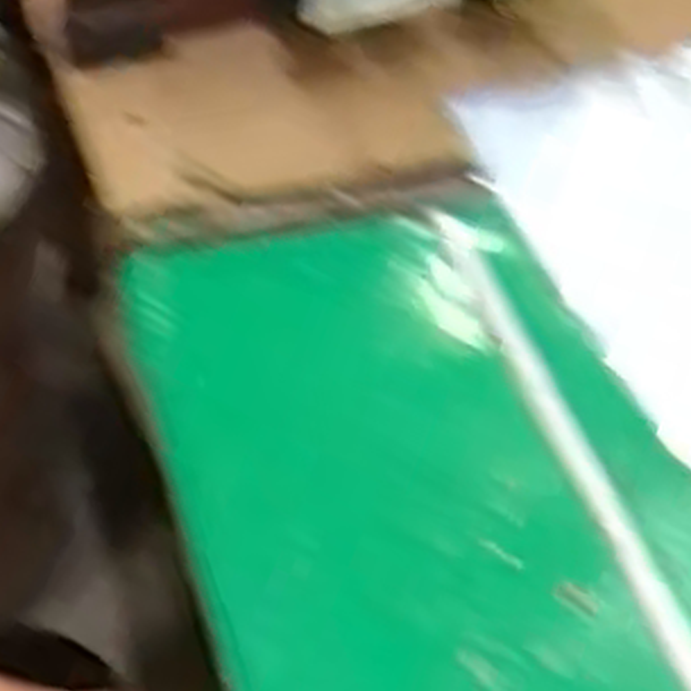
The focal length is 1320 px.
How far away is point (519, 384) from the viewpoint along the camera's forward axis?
1.772ft

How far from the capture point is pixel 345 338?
551 millimetres

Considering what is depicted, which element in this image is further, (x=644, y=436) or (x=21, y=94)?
(x=21, y=94)

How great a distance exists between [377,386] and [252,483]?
6.7 cm

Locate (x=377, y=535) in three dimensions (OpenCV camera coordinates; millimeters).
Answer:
(11, 70, 495)

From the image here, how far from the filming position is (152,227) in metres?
0.58

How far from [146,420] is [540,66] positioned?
0.31 metres

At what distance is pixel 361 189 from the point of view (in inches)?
24.53

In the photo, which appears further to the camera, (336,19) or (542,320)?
(336,19)

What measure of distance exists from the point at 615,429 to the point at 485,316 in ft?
0.23

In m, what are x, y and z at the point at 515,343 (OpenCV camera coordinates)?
(0.071, -0.001, 0.558)

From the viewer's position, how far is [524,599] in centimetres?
48.2

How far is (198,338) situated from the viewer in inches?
21.50

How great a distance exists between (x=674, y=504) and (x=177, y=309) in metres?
0.21

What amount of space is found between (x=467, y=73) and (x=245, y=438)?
0.27m

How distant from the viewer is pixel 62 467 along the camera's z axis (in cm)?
117.4

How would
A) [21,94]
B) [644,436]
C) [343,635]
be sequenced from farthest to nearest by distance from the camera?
[21,94] > [644,436] > [343,635]

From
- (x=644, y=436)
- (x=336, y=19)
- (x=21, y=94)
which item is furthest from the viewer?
(x=21, y=94)

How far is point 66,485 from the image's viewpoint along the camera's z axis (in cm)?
118.3

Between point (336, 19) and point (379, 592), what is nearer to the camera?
point (379, 592)

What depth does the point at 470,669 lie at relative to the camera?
1.520 feet

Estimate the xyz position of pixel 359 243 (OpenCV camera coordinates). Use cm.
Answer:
(0.6, -4.6, 58.6)
